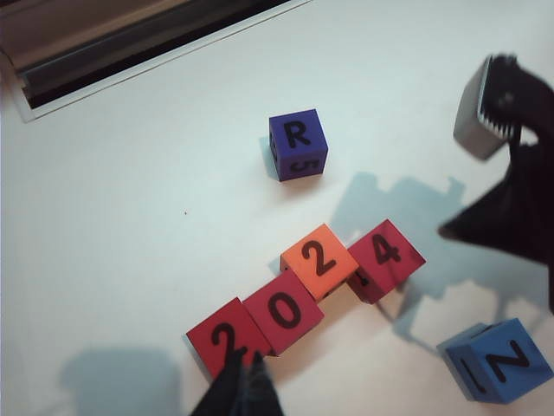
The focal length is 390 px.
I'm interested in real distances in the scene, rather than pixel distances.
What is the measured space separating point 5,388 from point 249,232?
0.846 feet

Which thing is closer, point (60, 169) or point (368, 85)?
point (60, 169)

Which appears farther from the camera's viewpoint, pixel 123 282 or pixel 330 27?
pixel 330 27

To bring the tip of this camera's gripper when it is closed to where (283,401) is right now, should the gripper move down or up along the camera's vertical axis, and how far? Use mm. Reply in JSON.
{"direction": "down", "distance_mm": 132}

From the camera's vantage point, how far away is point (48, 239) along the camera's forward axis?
400mm

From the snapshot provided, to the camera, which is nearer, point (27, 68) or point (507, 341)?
point (507, 341)

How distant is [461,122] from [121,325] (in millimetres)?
332

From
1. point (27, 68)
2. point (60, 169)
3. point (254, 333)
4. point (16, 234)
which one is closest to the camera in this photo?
point (254, 333)

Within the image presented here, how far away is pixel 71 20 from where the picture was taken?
19.35 inches

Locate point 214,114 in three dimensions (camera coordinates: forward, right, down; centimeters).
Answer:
(46.4, -8.3, -11.1)

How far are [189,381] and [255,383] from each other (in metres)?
0.305

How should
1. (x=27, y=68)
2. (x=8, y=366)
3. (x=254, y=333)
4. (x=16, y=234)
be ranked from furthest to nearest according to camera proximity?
1. (x=27, y=68)
2. (x=16, y=234)
3. (x=8, y=366)
4. (x=254, y=333)

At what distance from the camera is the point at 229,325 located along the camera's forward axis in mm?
324

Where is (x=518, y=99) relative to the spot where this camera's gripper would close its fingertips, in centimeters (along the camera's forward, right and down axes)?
(11.5, 13.4, -9.6)

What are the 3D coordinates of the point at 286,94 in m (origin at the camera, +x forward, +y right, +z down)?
(0.478, 0.002, -0.140)

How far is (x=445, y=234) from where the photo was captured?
316 millimetres

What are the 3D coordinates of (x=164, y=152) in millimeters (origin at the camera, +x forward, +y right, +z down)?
(443, -135, -64)

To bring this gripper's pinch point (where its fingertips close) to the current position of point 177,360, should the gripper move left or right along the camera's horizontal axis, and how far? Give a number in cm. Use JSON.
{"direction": "left", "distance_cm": 8.9}

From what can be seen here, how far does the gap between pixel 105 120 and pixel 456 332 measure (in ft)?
1.440

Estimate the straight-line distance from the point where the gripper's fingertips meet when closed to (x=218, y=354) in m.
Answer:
0.238

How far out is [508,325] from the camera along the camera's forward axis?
1.083ft

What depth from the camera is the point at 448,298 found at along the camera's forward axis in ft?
1.271

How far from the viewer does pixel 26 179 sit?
0.425 meters

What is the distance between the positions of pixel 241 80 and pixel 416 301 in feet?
1.062

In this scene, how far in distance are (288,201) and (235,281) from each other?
0.102 m

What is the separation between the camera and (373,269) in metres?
0.346

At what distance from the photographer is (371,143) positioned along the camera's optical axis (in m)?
0.454
